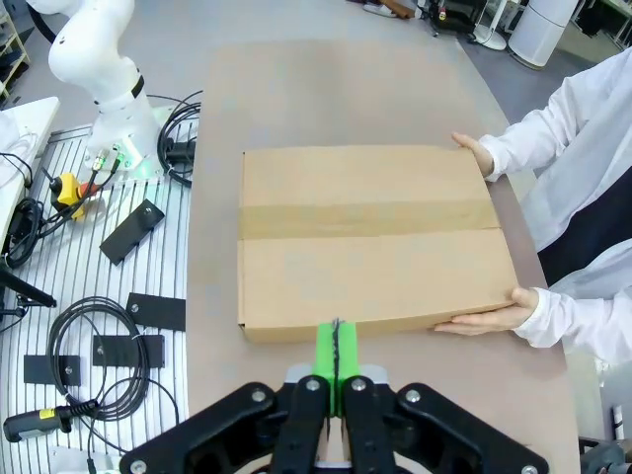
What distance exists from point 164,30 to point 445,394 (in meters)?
2.924

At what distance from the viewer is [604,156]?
1.442 feet

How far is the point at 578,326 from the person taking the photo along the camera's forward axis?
1.311 ft

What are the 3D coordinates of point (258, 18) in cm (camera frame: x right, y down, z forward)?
(-44.6, -175.3, 229.3)

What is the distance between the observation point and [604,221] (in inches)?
18.01

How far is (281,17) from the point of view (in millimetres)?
2315

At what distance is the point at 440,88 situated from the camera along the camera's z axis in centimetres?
72.4

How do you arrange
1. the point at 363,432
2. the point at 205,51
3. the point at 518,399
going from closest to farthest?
the point at 363,432, the point at 518,399, the point at 205,51

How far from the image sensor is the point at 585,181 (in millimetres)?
491

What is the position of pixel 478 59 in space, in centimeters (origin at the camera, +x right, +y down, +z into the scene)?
(127.9, -147.1, 230.4)

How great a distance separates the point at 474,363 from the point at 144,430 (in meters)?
0.563

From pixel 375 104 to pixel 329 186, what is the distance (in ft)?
1.063

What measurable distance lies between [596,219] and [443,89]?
0.446 meters

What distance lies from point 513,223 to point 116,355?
769 millimetres

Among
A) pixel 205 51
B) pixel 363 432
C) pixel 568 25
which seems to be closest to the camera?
pixel 363 432

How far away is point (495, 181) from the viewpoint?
0.587m

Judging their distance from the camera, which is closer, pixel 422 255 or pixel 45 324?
pixel 422 255

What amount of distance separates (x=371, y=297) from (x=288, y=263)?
10.3cm

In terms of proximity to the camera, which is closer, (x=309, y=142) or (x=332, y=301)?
(x=332, y=301)

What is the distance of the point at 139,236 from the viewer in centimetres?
66.2

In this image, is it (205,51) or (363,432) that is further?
(205,51)

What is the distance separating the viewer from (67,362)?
1.749 feet

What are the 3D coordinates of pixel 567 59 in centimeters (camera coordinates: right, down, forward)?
(262.9, -195.3, 263.6)
